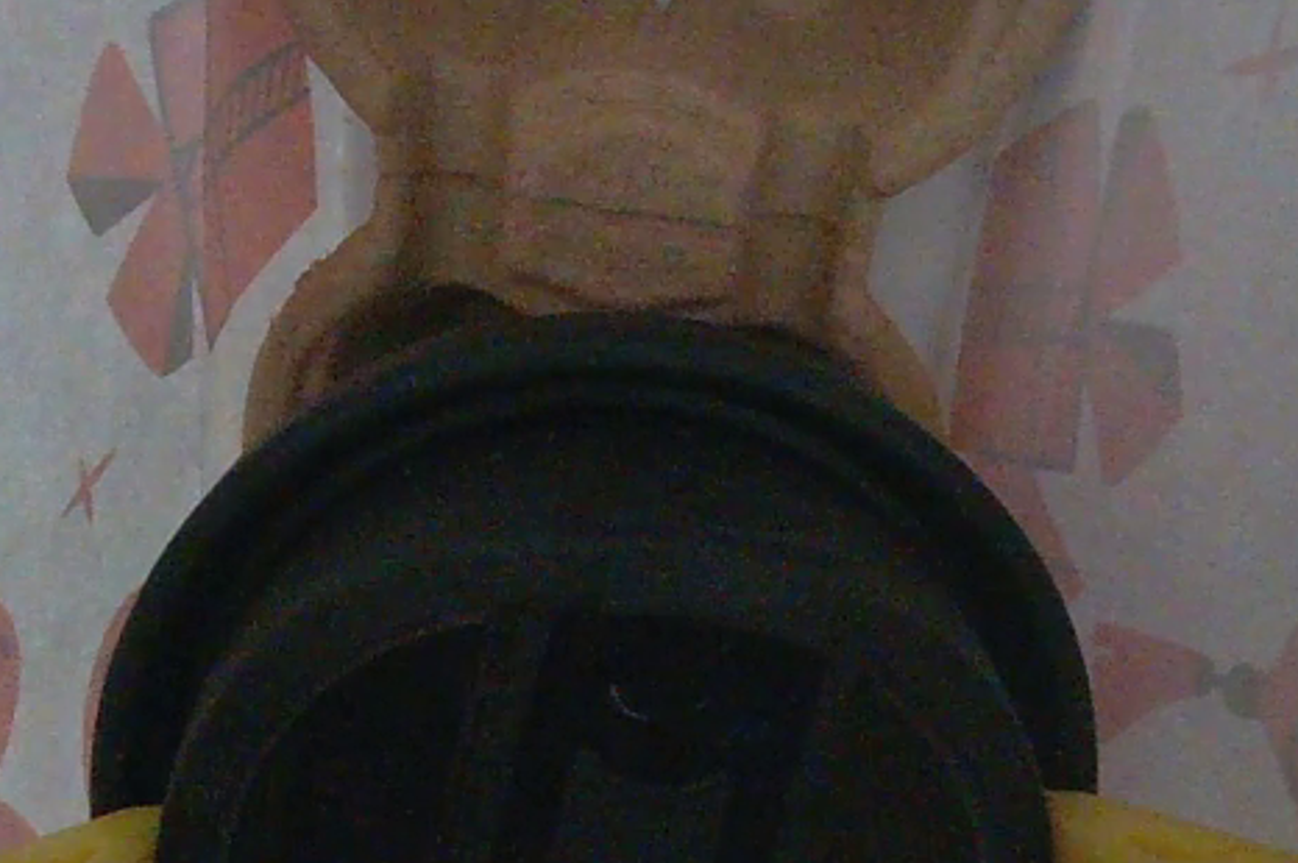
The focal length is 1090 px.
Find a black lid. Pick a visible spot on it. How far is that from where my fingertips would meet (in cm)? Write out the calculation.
Where the fingertips would meet: at (609, 855), depth: about 9.3 cm
Black lid: at (603, 705), depth: about 7.6 cm
Forward = object depth - fingertip depth = 7.6 - 9.3 = -1.7 cm
Right of the fingertips: about -0.1 cm
Down from the fingertips: about -1.7 cm
Distance = sqrt(forward^2 + right^2 + down^2) = sqrt((-1.7)^2 + (-0.1)^2 + (-1.7)^2) = 2.4 cm
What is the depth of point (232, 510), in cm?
8.7
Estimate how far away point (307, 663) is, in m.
0.074
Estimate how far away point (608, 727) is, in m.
0.077
